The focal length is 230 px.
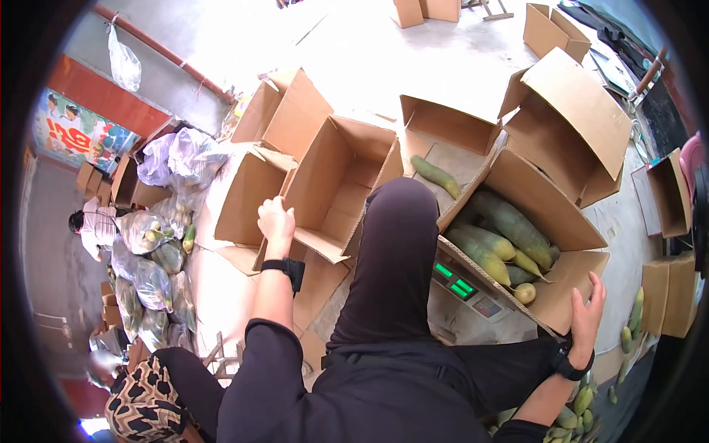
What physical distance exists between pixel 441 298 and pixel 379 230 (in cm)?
48.8

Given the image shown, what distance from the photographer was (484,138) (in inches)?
31.64

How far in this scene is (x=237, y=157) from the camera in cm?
110.4

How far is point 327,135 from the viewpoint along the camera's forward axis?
1.939ft

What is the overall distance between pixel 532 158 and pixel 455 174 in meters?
0.312

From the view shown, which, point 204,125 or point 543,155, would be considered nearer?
point 543,155

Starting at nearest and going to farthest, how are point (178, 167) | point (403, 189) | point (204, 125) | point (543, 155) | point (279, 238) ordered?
1. point (403, 189)
2. point (279, 238)
3. point (543, 155)
4. point (178, 167)
5. point (204, 125)

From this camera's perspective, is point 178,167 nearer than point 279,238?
No

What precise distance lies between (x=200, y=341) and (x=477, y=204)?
1694 millimetres

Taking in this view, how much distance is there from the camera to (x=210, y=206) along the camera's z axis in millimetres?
1094

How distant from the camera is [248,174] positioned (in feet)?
2.275

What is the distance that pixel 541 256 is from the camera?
0.414 metres

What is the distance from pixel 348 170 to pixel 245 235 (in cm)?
45.7

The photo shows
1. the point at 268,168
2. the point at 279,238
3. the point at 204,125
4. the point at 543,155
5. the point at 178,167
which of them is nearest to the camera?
the point at 279,238

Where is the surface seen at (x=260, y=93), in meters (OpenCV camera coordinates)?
(-0.429, -0.523, 0.752)

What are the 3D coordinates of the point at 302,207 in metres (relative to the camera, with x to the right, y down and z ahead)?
(-0.182, -0.040, 0.645)

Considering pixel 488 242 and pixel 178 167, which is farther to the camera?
pixel 178 167

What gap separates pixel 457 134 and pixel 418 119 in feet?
0.562

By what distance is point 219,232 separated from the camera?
651 mm

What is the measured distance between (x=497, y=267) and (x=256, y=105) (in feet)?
3.207

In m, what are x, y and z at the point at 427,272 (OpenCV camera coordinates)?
(0.106, 0.087, 0.375)

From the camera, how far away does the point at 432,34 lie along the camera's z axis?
0.927 meters

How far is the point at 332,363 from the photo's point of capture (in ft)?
1.228
